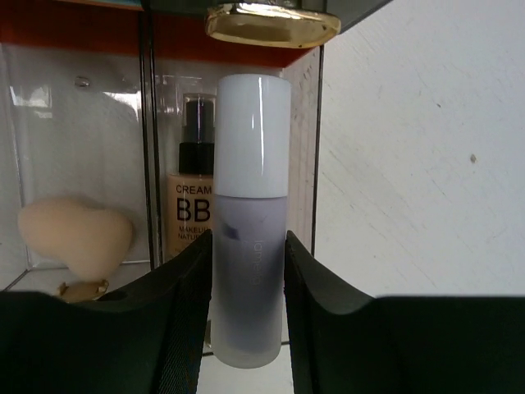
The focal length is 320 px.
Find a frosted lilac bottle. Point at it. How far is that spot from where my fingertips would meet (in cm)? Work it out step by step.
Where the fingertips would meet: pixel (249, 237), depth ≈ 14.9 cm
Frosted lilac bottle: pixel (248, 205), depth ≈ 12.3 cm
Ahead = object depth - fingertip depth = 12.3 - 14.9 = -2.6 cm
Right of the fingertips ≈ 0.1 cm
Down from the fingertips ≈ -1.5 cm
Total distance = √(ahead² + right² + down²) = √((-2.6)² + 0.1² + (-1.5)²) = 3.0 cm
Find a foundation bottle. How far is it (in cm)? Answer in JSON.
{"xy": [194, 215], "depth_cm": 17.3}
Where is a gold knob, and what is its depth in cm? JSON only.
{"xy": [271, 22], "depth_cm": 9.1}
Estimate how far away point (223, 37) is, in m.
0.101
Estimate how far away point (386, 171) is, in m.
0.242
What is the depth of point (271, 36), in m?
0.100
